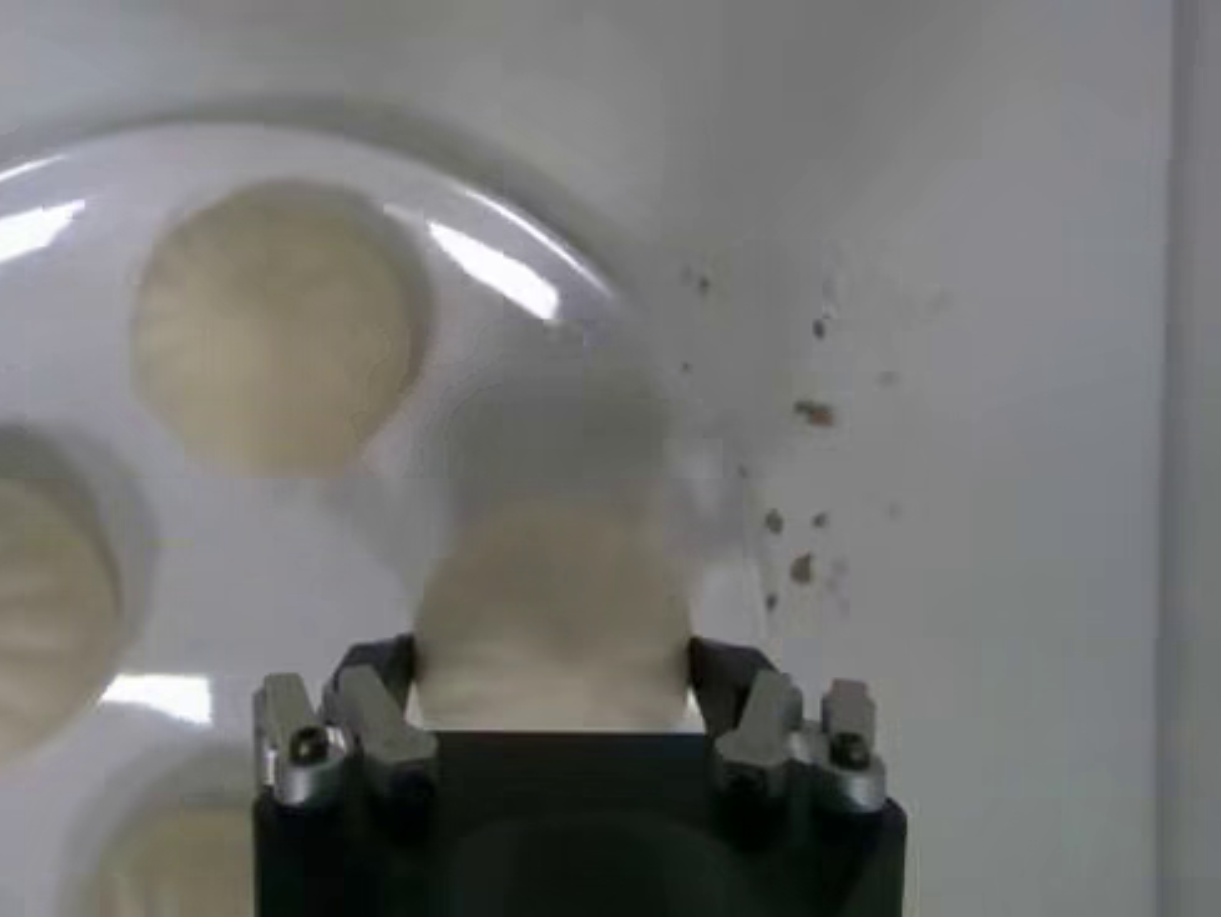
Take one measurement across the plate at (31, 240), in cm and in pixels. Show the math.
True span ≈ 20.2 cm
Edge pixels: (20, 164), (246, 742)
Span in the image = √((246 - 20)² + (742 - 164)²) = 621 px
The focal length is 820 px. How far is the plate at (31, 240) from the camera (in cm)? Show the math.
Depth = focal length · true span / span in the image = 820 · 20.2 / 621 = 26.7 cm
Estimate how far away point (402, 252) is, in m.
0.270
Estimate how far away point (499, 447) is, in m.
0.290
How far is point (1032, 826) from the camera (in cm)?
32.8
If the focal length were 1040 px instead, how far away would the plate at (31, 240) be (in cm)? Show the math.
Depth = focal length · true span / span in the image = 1040 · 20.2 / 621 = 33.8 cm
